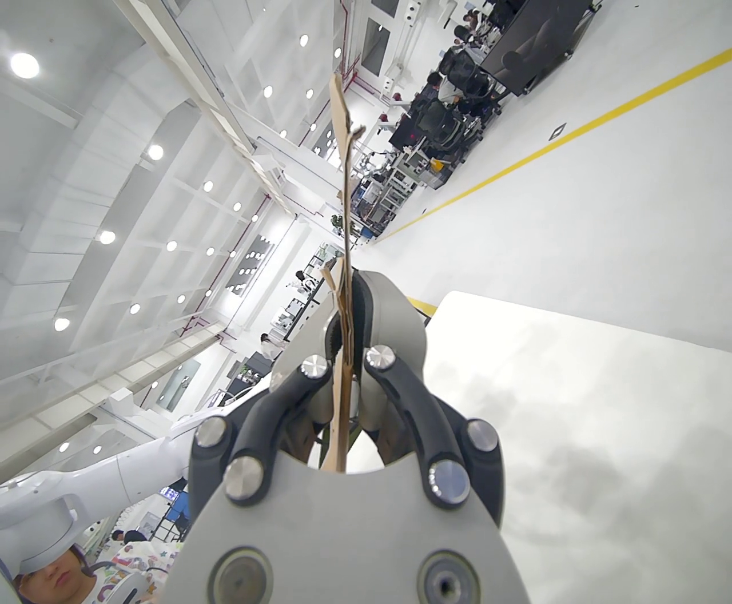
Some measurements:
Query: Would pixel [513, 553] be more than 10cm from the camera in this shot? Answer in JSON.
Result: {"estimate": true}
Query: how far between pixel [215, 110] and pixel [180, 286]
Answer in centimetres. No need to be exact. Answer in JSON.
Result: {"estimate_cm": 359}
Query: Please tell me whether pixel [76, 317] or pixel [124, 356] is farther from the camera. Answer in JSON.
Result: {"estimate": "pixel [124, 356]"}
